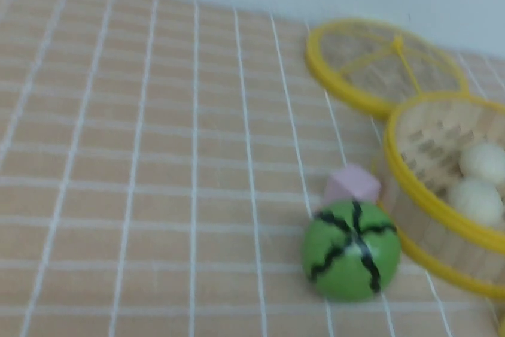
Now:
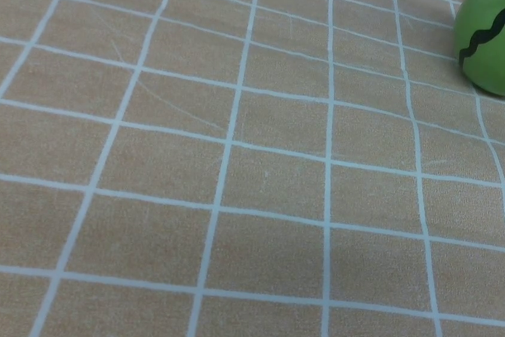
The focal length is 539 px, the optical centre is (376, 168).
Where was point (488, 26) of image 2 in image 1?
[321, 262]
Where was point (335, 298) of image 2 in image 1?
out of view
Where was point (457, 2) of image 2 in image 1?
[312, 199]
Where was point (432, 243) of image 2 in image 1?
out of view
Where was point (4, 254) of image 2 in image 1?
out of view
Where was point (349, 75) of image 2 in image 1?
[210, 319]
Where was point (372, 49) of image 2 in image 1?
[232, 280]
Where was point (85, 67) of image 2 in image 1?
out of view
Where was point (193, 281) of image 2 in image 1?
out of view
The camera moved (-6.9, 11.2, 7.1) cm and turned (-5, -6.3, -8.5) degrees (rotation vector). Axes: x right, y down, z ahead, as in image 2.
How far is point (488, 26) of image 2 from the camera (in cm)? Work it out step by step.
Same point in image 1: (321, 262)
Lens distortion: small
Without the rotation = (321, 262) rotated by (5, 6.3, 8.5) degrees = (371, 209)
Disparity in y = 209 − 26 = 183 px
Pixels from centre = 209 − 168 = 41 px
Depth = (focal length × move down − pixels from centre × move ahead) ÷ disparity = (539 × 11.2 − 41 × 7.1) ÷ 183 = (6036.8 − 291.1) ÷ 183 = 5745.7 ÷ 183 = 31.4 cm
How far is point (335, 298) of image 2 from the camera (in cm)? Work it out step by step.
Same point in image 1: out of view, so can't triangulate
Depth ≈ 22.2 cm
